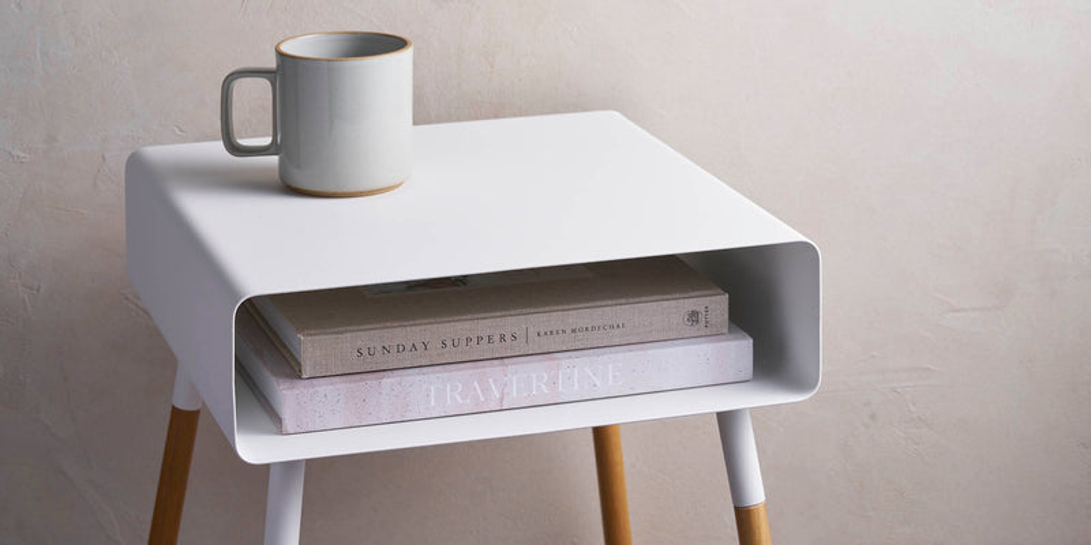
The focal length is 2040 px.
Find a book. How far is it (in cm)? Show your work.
Location: (480, 378)
Endpoints: (255, 390), (750, 365)
Span in the image = √((750 − 255)² + (390 − 365)²) = 496 px
Actual span ≈ 29.8 cm
Depth = focal length × actual span / span in the image = 2040 × 29.8 / 496 = 122.6 cm
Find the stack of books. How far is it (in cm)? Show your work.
Location: (486, 342)
Endpoints: (240, 363), (739, 330)
Span in the image = √((739 − 240)² + (363 − 330)²) = 500 px
Actual span ≈ 30.4 cm
Depth = focal length × actual span / span in the image = 2040 × 30.4 / 500 = 124.0 cm
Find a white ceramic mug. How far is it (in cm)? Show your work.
Location: (336, 112)
Endpoints: (220, 126), (412, 104)
Span in the image = √((412 − 220)² + (126 − 104)²) = 193 px
Actual span ≈ 12.2 cm
Depth = focal length × actual span / span in the image = 2040 × 12.2 / 193 = 129.0 cm
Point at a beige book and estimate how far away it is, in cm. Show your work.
Location: (494, 314)
Endpoints: (273, 330), (723, 297)
Span in the image = √((723 − 273)² + (330 − 297)²) = 451 px
Actual span ≈ 27.6 cm
Depth = focal length × actual span / span in the image = 2040 × 27.6 / 451 = 124.8 cm
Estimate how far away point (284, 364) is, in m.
1.227
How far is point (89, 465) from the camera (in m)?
1.613
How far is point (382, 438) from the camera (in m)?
1.198
